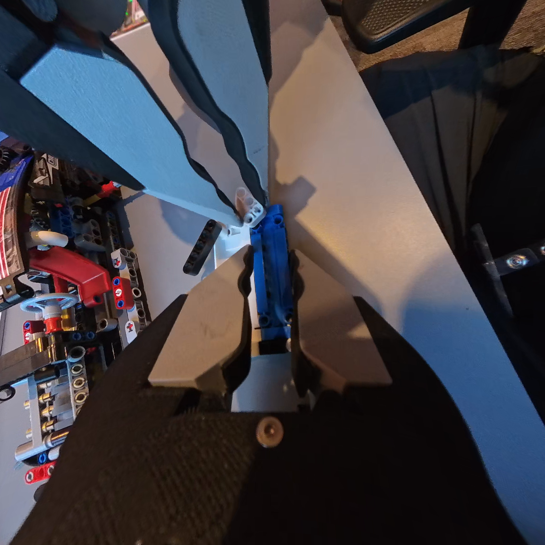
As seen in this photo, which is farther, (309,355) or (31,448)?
(31,448)

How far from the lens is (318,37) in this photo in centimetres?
18.5

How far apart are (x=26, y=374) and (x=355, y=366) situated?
0.17 m

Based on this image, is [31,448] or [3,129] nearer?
[3,129]

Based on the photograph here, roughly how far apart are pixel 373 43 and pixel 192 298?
26.9 centimetres

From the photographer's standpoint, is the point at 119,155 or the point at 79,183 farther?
the point at 79,183

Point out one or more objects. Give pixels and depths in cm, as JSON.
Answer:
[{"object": "white beam", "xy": [250, 207], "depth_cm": 14.1}, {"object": "long blue Lego panel", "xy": [272, 265], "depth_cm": 14.4}, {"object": "large part-built Lego car", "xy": [73, 280], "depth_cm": 15.6}, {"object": "loose black beam", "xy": [202, 247], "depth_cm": 15.7}]

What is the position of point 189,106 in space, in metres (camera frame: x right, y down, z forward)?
(-0.071, -0.142, 0.195)

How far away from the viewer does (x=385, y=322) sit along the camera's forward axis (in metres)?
0.08

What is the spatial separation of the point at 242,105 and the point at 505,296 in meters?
0.24

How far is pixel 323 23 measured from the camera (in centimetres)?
18.6

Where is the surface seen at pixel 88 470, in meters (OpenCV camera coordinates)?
(-0.038, 0.041, 0.047)

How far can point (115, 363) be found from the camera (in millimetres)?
68

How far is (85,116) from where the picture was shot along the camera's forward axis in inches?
2.68

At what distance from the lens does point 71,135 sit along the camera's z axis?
2.70 inches

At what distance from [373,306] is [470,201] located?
18.6cm

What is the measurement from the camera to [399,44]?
35.36 inches

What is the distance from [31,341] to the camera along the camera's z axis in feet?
0.44
